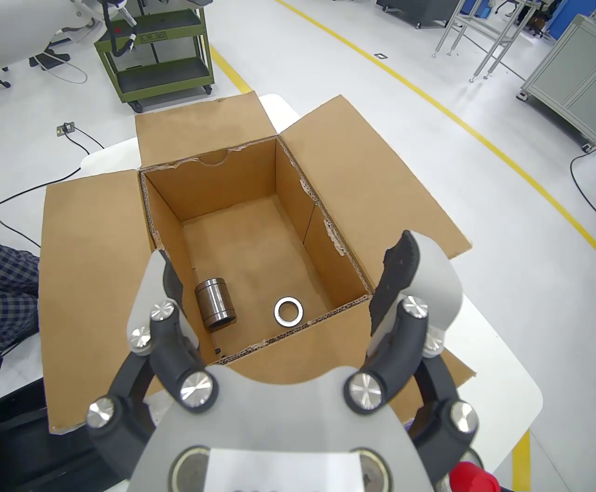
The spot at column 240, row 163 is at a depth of 39.8 centimeters.
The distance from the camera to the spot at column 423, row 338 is 6.9 centimeters.
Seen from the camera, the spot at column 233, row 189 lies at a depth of 44.7 centimeters.
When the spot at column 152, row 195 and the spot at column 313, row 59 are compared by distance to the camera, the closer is the spot at column 152, row 195.
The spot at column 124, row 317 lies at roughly 23.5 centimeters from the camera.
